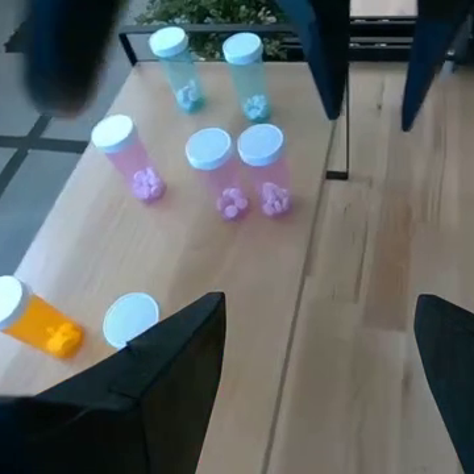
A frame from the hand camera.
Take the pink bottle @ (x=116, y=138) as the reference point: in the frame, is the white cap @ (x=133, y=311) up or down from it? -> down
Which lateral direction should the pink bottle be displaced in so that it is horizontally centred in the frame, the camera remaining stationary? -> right
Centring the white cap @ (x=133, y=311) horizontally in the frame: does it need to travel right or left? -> right
